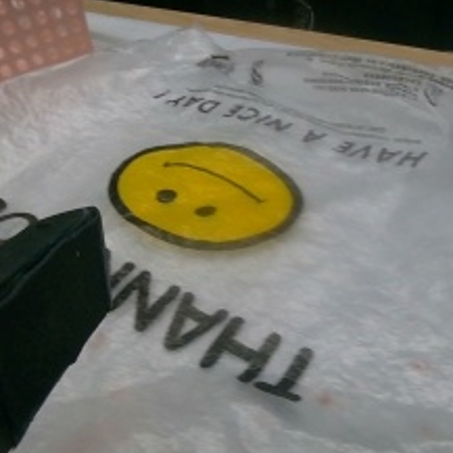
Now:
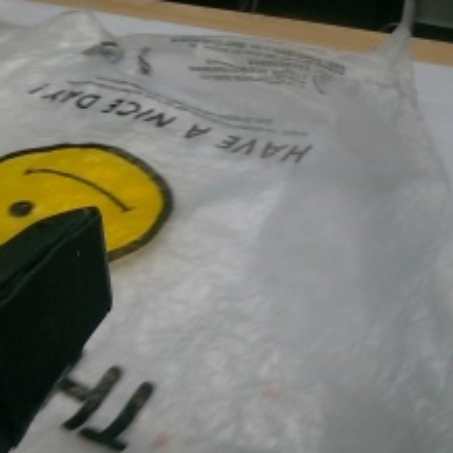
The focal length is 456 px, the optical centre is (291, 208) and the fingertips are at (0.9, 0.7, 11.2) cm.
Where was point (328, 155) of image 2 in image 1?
[445, 161]
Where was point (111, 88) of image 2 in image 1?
[229, 96]
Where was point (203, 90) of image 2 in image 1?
[315, 100]
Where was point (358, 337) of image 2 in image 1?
out of view
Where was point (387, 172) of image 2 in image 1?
out of view
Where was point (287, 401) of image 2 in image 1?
[441, 371]
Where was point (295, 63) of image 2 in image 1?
[408, 77]
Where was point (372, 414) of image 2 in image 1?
out of view
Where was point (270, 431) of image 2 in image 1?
[431, 395]
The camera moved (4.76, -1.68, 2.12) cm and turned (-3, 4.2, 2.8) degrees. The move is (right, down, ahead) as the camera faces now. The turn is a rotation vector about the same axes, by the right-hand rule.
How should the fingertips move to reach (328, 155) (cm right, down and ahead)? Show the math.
Match in image 1: (445, 161)
Lens distortion: small
With the camera's turn undone = (445, 161) rotated by (3, -4.2, -2.8) degrees = (407, 131)
Disparity in x = 407 - 328 = 79 px
Pixels from centre = 407 - 291 = 116 px
Depth = (focal length * move right - pixels from centre * move ahead) / disparity = (456 * 4.76 - 116 * 2.12) / 79 = (2170.56 - 245.92) / 79 = 1924.64 / 79 = 24.4 cm
Right of the camera = (x - centre x) * depth / focal length = (328 - 291) * 24.4 / 456 = 2.0 cm
Down from the camera = (y - centre y) * depth / focal length = (155 - 208) * 24.4 / 456 = -2.8 cm
From the fingertips = (right, down, depth) - fingertips = (2.0, -2.8, 24.4) - (0.9, 0.7, 11.2) = (1.1, -3.5, 13.2) cm
Would closing now pinch that exact spot? no
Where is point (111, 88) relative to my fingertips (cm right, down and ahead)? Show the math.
Match in image 1: (229, 96)
Lens distortion: small
With the camera's turn undone = (229, 96) rotated by (3, -4.2, -2.8) degrees = (187, 73)
Disparity in x = 187 - 111 = 76 px
Pixels from centre = 187 - 291 = -104 px
Depth = (focal length * move right - pixels from centre * move ahead) / disparity = (456 * 4.76 - (-104) * 2.12) / 76 = (2170.56 - (-220.48)) / 76 = 2391.04 / 76 = 31.5 cm
Right of the camera = (x - centre x) * depth / focal length = (111 - 291) * 31.5 / 456 = -12.4 cm
Down from the camera = (y - centre y) * depth / focal length = (88 - 208) * 31.5 / 456 = -8.3 cm
From the fingertips = (right, down, depth) - fingertips = (-12.4, -8.3, 31.5) - (0.9, 0.7, 11.2) = (-13.3, -9.0, 20.3) cm
Would closing now pinch that exact spot? no
